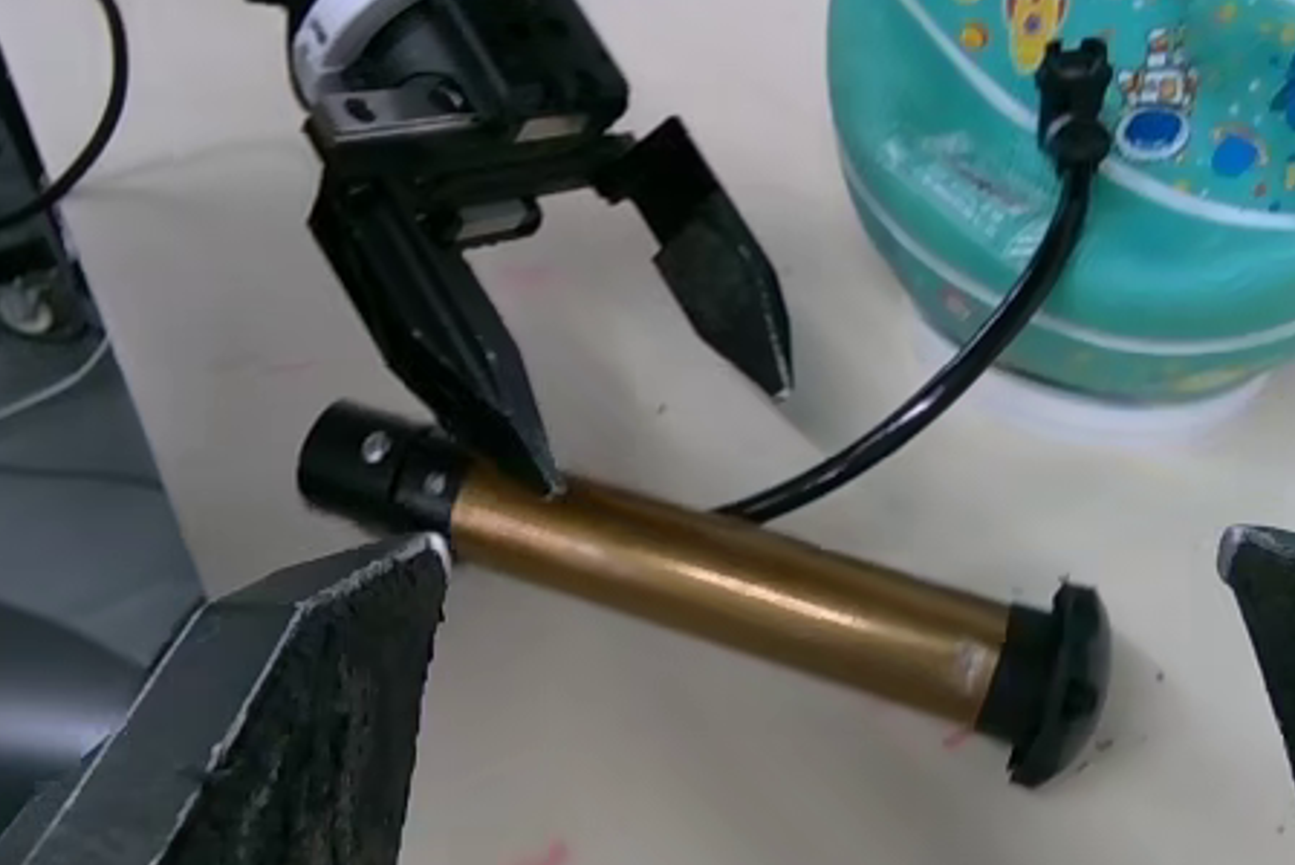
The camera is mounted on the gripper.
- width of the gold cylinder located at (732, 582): 2.7 centimetres
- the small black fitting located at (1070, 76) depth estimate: 27.8 centimetres
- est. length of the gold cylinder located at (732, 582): 12.7 centimetres
